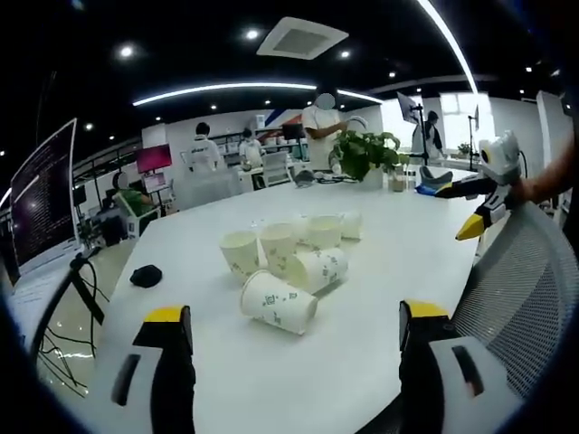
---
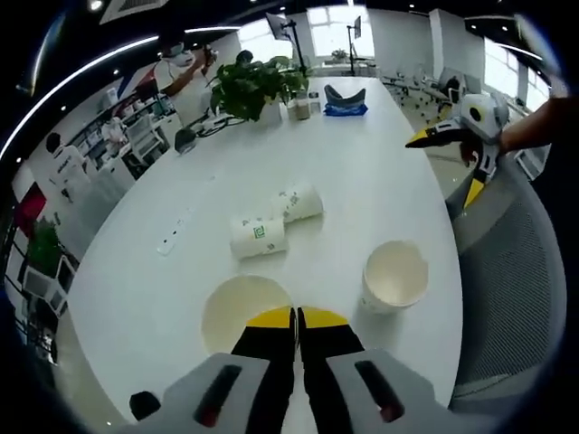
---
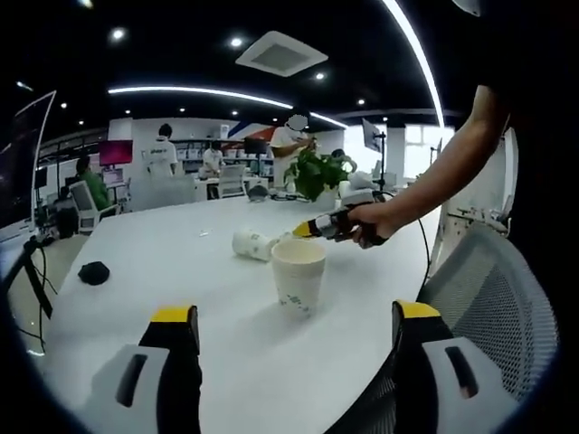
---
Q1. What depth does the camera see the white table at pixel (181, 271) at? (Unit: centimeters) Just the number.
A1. 35.3

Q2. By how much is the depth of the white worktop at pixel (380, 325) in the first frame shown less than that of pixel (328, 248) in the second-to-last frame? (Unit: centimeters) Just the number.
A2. 9.5

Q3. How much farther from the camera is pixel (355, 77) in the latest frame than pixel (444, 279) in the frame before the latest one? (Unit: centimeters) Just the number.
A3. 273.3

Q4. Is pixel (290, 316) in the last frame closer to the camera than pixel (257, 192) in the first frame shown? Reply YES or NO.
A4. YES

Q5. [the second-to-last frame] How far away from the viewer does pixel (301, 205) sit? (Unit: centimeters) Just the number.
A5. 31.5

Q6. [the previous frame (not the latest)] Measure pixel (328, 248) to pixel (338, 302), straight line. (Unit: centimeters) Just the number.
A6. 9.3

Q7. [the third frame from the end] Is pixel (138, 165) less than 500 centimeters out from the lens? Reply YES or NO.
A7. YES

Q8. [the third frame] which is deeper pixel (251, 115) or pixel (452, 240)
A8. pixel (251, 115)

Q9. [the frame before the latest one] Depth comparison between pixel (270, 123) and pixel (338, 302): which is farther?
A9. pixel (270, 123)

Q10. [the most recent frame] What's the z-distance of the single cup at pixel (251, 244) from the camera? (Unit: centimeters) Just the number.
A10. 41.0

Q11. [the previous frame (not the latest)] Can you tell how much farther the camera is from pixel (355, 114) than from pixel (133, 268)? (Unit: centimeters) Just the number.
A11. 30.5

